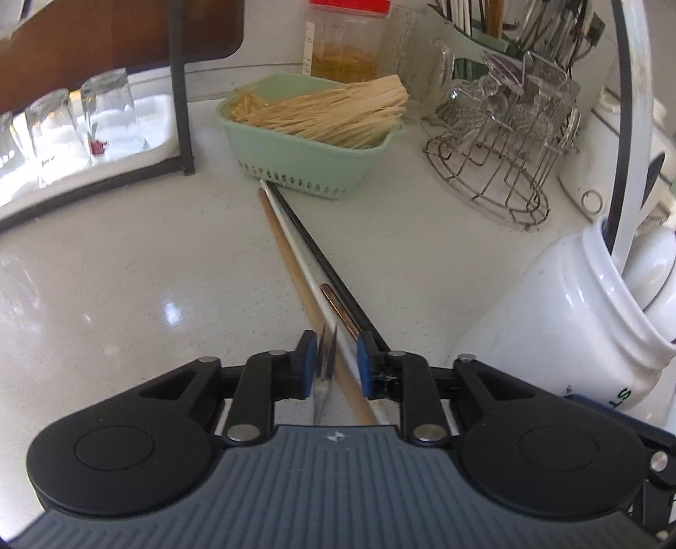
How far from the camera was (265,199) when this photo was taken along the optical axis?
24.4 cm

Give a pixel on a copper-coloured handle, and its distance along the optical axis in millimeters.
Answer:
(338,311), 189 millimeters

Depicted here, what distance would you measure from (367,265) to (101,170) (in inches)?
9.52

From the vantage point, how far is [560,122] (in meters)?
0.31

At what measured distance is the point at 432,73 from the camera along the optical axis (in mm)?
315

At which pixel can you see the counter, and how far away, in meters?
(127, 262), 0.187 meters

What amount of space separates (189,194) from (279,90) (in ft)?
0.44

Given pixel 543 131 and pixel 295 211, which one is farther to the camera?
pixel 543 131

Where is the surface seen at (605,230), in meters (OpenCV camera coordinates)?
(0.108, -0.014, 0.092)

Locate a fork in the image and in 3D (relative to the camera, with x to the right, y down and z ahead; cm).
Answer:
[326,363], at (-0.6, 5.4, 16.8)

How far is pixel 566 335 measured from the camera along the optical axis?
0.09 metres

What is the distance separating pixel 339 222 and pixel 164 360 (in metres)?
0.16

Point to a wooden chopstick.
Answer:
[292, 262]

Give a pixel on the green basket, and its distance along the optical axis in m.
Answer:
(304,167), 0.220 m

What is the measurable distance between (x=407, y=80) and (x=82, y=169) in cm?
38.5

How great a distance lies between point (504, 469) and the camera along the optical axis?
45 mm

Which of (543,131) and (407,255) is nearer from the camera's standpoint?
(407,255)

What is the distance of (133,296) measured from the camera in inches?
6.81

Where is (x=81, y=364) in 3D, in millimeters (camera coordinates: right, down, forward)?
(-154, 59, 137)

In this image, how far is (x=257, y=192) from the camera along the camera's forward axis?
0.817 feet

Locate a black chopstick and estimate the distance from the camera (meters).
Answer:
[321,262], 0.213 meters

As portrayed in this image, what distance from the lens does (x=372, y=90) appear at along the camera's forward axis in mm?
222

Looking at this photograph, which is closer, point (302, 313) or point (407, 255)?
point (302, 313)
